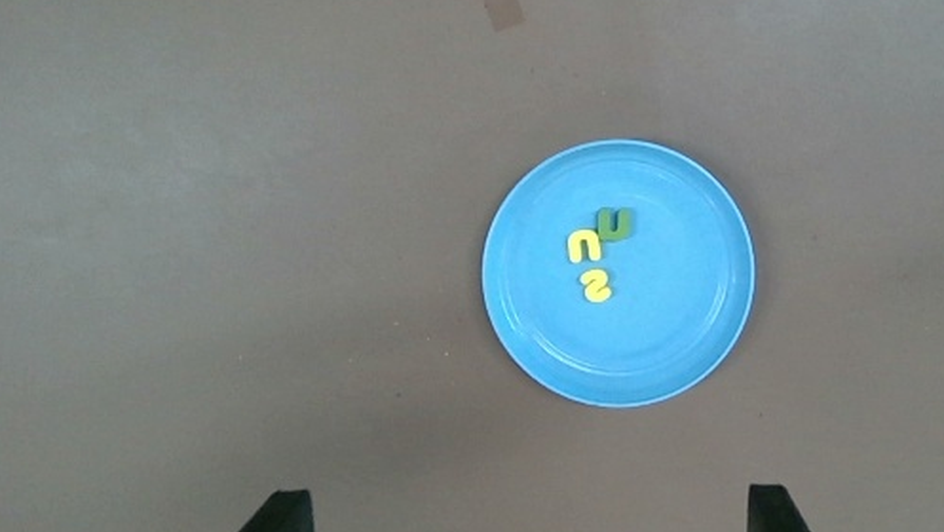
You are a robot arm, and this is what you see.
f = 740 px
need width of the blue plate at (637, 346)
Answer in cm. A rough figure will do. 20 centimeters or so.
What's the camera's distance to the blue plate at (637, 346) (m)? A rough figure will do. 0.56 meters, roughly.
